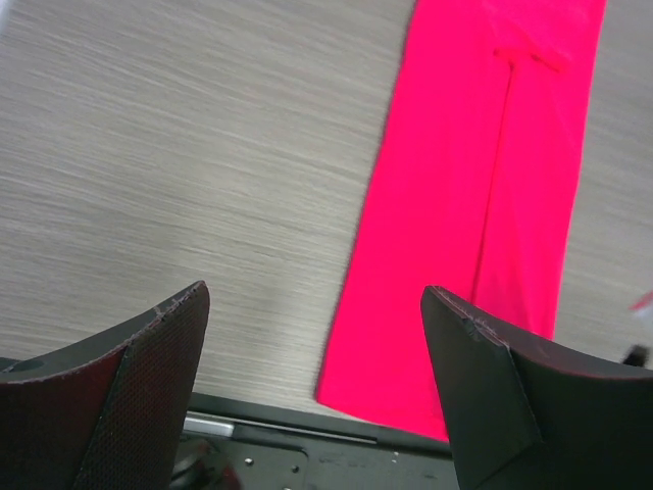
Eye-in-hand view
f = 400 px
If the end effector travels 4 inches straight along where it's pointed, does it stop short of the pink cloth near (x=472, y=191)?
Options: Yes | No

Yes

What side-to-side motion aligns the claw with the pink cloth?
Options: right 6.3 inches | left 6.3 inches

right 6.3 inches

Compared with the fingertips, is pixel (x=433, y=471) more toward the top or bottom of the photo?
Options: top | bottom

bottom

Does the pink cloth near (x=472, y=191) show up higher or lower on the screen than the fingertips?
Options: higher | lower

higher

